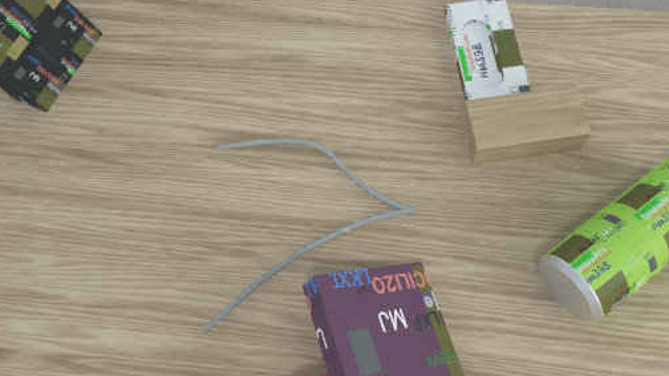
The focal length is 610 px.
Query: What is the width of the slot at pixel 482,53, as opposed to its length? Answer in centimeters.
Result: 2.5 cm
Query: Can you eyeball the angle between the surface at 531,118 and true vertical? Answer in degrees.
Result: 90 degrees
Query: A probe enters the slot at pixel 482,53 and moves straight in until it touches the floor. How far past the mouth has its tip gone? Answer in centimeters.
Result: 0.5 cm
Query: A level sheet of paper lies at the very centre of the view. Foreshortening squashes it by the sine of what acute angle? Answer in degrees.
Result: 66 degrees
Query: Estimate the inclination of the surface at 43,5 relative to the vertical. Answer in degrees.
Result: 26 degrees
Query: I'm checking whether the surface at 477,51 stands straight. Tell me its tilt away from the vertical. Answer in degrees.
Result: 90 degrees
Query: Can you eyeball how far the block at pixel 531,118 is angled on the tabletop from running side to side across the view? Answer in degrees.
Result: 7 degrees
